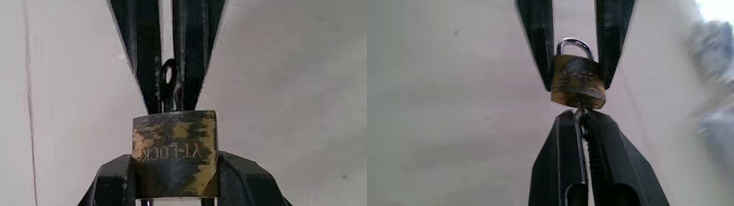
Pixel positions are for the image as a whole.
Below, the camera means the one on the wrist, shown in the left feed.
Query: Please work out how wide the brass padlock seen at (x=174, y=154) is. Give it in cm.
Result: ~2.3 centimeters
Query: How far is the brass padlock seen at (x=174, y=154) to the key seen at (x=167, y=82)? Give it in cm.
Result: ~2.4 centimeters
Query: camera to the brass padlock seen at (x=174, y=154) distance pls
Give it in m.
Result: ~0.094 meters
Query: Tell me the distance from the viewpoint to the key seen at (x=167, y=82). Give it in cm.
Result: ~10.6 centimeters
